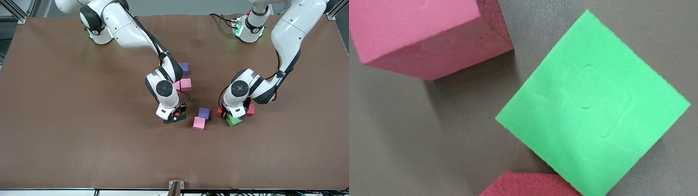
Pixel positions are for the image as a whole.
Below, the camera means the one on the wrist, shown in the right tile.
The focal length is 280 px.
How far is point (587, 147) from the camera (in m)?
0.121
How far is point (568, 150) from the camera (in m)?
0.121
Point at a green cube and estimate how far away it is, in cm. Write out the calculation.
Position in the image: (593, 111)
Edge pixels: (545, 161), (639, 57)
Span in the image = √((639 - 545)² + (161 - 57)²) = 140 px
Real span ≈ 5.9 cm
Depth = focal length × real span / span in the image = 280 × 5.9 / 140 = 11.8 cm
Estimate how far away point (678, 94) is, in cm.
11.6
